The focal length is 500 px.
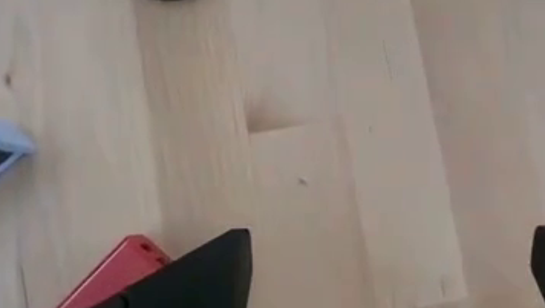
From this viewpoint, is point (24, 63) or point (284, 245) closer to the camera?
point (284, 245)

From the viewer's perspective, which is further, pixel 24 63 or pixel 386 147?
pixel 24 63

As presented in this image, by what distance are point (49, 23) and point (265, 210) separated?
143mm

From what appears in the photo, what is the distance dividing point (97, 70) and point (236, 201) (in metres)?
0.095

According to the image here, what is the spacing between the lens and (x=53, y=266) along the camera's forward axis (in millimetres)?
253

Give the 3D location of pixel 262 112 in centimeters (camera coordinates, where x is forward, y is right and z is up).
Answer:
(25.5, -0.4, 2.1)

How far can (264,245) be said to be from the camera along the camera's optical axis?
9.67 inches

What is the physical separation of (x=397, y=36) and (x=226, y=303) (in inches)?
7.83

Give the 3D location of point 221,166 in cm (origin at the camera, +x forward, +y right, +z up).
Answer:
(25.3, -2.4, -0.6)

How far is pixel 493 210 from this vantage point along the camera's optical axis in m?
0.238

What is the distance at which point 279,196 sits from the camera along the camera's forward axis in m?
0.248

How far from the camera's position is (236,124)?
25.5 centimetres

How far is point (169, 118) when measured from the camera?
0.258 metres

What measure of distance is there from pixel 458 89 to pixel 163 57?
151mm

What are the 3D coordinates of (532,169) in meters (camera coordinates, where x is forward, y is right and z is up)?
(0.239, 0.133, -0.008)

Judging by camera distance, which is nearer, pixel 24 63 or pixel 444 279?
pixel 444 279

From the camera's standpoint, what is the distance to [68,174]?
0.848 feet

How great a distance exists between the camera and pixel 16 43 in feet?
0.885

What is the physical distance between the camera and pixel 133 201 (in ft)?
0.833

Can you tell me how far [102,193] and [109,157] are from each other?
0.059 ft
